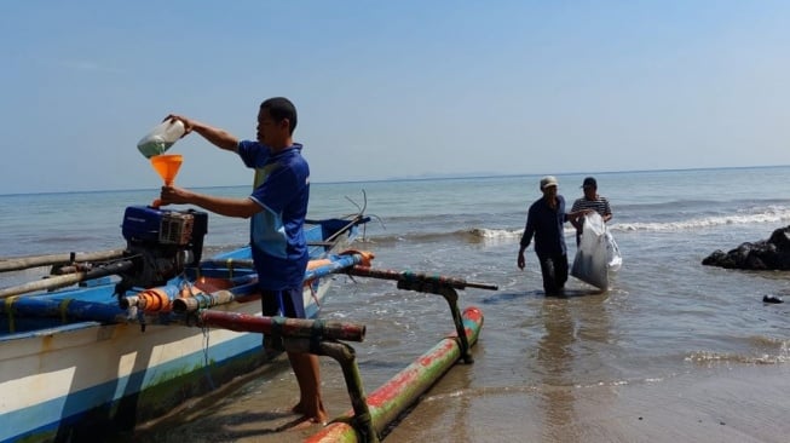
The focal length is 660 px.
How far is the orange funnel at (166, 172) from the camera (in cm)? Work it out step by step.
Edge pixels: (149, 160), (183, 160)
Real span ≈ 19.7 cm
Span in the image = 183 - 149 = 34 px
Distance from the camera = focal length · real span / span in the image = 660 · 19.7 / 34 = 382.4 cm
